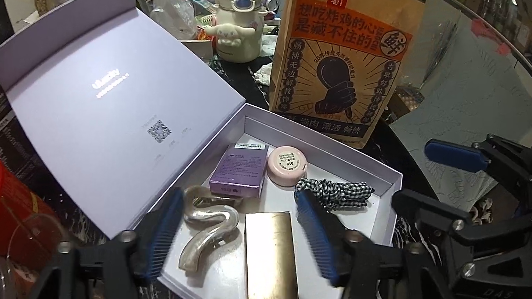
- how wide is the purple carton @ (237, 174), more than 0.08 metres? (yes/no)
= No.
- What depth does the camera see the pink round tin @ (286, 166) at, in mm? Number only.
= 261
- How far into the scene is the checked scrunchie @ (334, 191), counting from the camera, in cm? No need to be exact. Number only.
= 23
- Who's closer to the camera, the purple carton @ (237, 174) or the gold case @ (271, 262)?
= gold case
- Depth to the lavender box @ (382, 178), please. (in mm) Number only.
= 233
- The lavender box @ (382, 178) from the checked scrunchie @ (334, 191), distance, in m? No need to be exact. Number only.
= 0.07
